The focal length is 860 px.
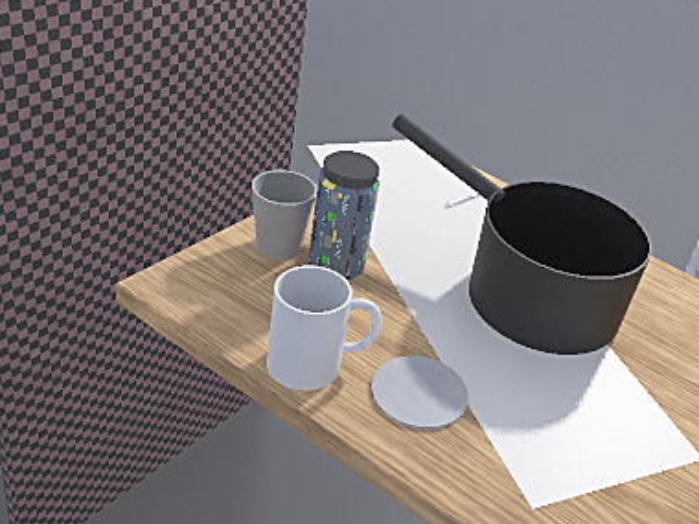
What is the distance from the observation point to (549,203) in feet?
3.549

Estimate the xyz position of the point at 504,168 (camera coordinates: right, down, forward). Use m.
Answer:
(0.531, -0.321, 2.892)

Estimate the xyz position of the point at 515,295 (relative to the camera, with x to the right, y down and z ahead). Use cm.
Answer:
(18.7, 3.7, 95.3)

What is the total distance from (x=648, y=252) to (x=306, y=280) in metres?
0.398

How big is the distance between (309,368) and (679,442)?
1.305 ft

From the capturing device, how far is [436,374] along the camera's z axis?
0.922 m

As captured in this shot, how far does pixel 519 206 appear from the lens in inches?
42.36

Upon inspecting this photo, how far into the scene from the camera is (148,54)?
1201 millimetres

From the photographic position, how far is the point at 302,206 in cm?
100.6

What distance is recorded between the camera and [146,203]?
1.343 metres

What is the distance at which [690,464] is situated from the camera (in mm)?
864

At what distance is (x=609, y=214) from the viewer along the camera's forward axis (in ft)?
3.453

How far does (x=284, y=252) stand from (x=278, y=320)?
20.9 centimetres

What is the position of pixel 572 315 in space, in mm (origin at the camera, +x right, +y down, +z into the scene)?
(249, 60, 940)

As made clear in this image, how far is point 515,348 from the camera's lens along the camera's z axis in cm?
97.7
